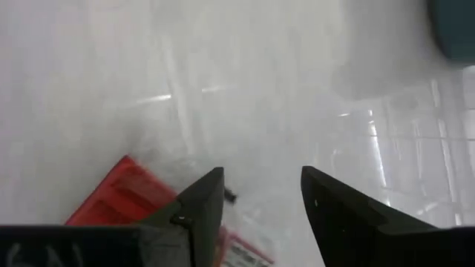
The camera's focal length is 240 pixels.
To line the hand up with the red bag near (x=122, y=194), how far left or right, and how far up or down? (Unit: cm) A rough figure will do. Number only. Count right and down as positive.
-6, 1
Looking through the wrist camera, do I go up or down to face the teal basket near (x=453, y=30) head-on?
up
How far should the end effector advance along its axis to be level with the teal basket near (x=453, y=30)? (Unit: cm) A rough figure will do. Number only.
13
